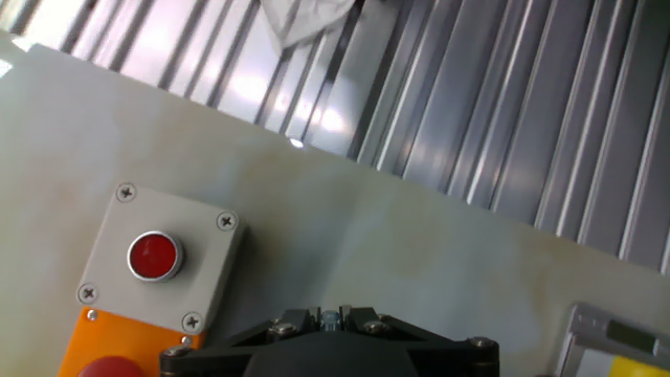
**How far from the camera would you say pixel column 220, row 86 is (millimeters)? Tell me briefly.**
The camera is separated from pixel column 220, row 86 by 376 millimeters.

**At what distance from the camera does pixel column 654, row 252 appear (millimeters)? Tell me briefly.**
Pixel column 654, row 252 appears at a camera distance of 396 millimeters.

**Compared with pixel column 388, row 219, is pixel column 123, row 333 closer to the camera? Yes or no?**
yes

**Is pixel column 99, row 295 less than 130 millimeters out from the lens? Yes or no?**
no

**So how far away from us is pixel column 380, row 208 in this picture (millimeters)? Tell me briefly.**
The camera sees pixel column 380, row 208 at a depth of 372 millimeters.

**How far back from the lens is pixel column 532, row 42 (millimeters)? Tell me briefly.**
In this image, the depth of pixel column 532, row 42 is roughly 414 millimeters.

